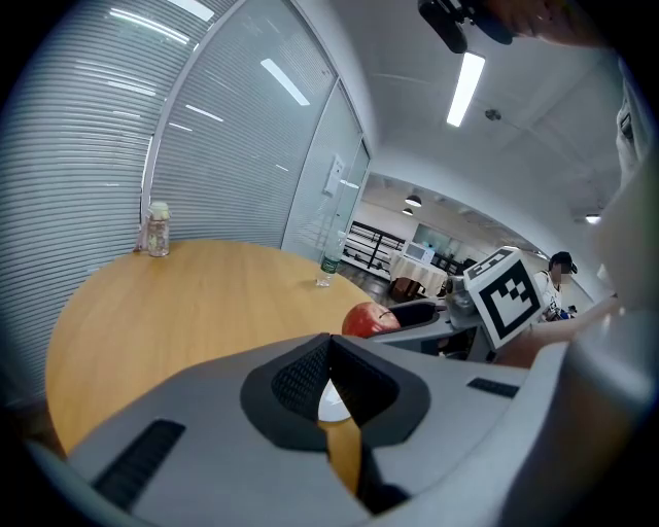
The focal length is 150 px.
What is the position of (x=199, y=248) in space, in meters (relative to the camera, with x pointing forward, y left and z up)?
(0.546, 0.553, 0.058)

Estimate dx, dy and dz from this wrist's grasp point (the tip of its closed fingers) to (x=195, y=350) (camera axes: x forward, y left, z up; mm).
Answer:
(98, 253, -108)

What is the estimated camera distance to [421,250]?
2161 millimetres

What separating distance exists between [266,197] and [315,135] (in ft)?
2.440

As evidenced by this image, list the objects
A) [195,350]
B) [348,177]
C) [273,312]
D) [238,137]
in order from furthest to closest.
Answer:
[348,177], [238,137], [273,312], [195,350]

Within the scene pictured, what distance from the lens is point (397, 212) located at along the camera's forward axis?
4.229 metres

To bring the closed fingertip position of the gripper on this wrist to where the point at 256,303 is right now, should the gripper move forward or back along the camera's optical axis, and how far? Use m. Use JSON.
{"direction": "forward", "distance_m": 0.287}

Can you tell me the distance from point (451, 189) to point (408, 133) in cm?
145.9

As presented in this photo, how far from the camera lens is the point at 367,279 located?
301.0 centimetres

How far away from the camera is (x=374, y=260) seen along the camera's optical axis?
3602 millimetres

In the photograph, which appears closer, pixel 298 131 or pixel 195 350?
pixel 195 350

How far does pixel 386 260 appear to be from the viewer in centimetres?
346.5

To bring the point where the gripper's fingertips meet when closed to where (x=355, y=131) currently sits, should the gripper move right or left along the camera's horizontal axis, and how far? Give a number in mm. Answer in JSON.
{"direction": "right", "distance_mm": 350}

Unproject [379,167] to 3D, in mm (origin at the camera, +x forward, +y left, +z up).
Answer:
(2808, -1021, 1945)

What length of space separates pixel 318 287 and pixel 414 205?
14.891ft

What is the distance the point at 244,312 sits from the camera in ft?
1.141

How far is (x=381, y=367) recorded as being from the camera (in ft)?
0.207

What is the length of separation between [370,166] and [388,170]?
1.263ft

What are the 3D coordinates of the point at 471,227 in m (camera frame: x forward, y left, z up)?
(3.522, -4.091, 0.992)

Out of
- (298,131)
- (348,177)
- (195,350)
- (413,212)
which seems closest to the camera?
(195,350)

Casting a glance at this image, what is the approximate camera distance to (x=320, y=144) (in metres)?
1.273

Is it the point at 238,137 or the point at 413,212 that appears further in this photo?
the point at 413,212

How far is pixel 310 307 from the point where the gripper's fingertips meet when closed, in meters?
0.367

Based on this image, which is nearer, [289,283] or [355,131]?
[289,283]

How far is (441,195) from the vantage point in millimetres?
2532

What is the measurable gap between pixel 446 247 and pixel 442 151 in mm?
2673

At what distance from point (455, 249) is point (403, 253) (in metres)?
2.977
